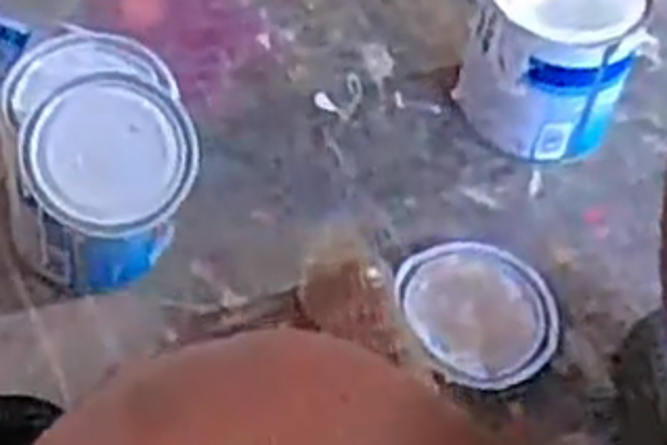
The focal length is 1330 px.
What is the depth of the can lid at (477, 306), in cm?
85.2
